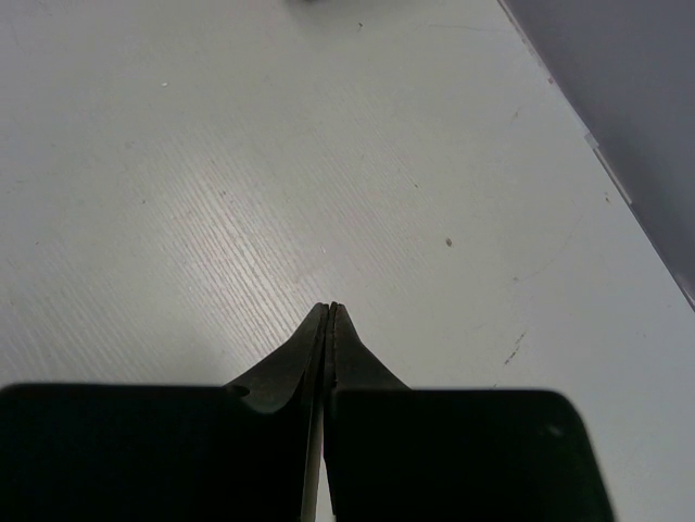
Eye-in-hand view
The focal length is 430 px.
Can you tell how far the spot at x=382, y=322 is from the camera? Report lengths in m. A rough figure will do. Roughly 0.33 meters.
Range to the spot at x=637, y=460? Report lengths in m. A rough figure will do. Roughly 0.39 meters.
In this picture, how far from the camera is the spot at x=63, y=206? Report lengths in m. A rough figure will do. Roughly 0.27 meters.
At what distance from the camera does the spot at x=301, y=44 appear? Report lengths in m. A rough figure will do. Roughly 0.35 meters.
Give an estimate of the distance between the spot at x=565, y=190 and the spot at x=297, y=146. Report lengths in m. A rough figure will do. Roughly 0.27 meters.
Can you tell how far the spot at x=46, y=98 is from the camera? Report lengths in m. A rough figure will do. Roughly 0.28 meters.
What distance separates the spot at x=565, y=190 from the camera? Report lengths in m. A rough figure will do. Roughly 0.42 meters.
